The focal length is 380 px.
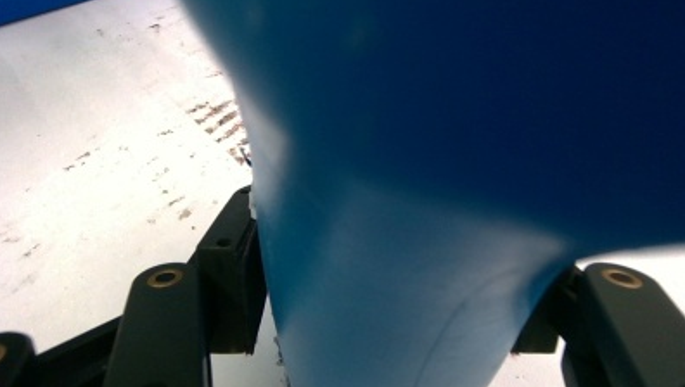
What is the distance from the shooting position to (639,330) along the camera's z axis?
57 mm

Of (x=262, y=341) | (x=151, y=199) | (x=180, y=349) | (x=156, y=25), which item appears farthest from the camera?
(x=156, y=25)

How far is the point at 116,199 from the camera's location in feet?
0.607

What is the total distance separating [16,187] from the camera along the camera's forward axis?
188 mm

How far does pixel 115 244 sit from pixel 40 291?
3.2cm

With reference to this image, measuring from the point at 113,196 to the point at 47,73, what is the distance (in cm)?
13.7

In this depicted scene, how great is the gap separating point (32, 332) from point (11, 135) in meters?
0.132

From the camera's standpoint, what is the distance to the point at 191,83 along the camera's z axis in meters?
0.247

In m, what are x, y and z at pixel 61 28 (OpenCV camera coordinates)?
(-0.224, -0.132, 0.288)

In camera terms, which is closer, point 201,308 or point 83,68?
point 201,308

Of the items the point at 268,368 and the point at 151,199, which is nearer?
the point at 268,368

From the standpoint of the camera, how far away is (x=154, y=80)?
0.815 feet

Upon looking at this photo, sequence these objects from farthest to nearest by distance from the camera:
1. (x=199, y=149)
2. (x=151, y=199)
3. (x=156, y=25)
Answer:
(x=156, y=25) → (x=199, y=149) → (x=151, y=199)

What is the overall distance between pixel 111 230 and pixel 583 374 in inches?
7.32

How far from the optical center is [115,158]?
203 millimetres

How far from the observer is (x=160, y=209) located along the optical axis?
0.182 m

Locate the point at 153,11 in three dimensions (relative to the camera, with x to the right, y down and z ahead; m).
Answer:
(-0.160, -0.155, 0.309)

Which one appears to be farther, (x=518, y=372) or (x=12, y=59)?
(x=12, y=59)

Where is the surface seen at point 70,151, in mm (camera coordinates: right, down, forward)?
(-153, -24, 205)

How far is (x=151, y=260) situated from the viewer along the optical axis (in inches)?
6.48

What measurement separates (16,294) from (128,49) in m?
0.193

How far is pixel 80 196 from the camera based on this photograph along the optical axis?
18.6cm

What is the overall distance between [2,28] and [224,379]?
33.4 cm
